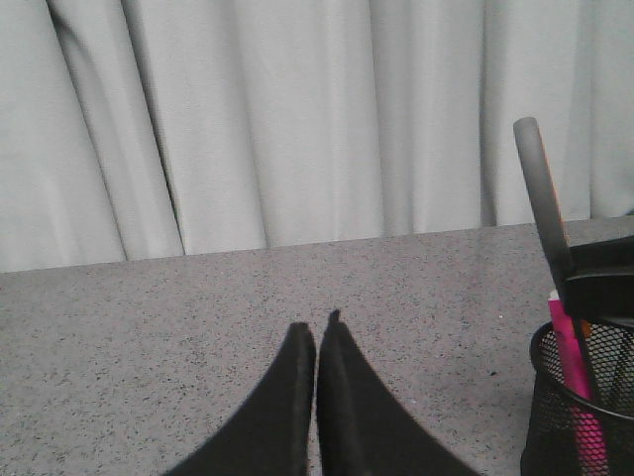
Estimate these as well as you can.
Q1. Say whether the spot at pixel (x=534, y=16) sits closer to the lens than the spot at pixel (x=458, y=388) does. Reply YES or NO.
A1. NO.

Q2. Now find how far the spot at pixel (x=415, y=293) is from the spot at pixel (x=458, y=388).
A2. 14.1 centimetres.

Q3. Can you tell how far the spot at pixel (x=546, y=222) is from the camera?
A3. 23.0 centimetres.

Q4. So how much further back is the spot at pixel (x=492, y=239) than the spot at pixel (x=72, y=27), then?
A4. 10.0 centimetres.

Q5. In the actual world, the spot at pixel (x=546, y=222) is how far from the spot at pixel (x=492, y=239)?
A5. 41.7 centimetres.

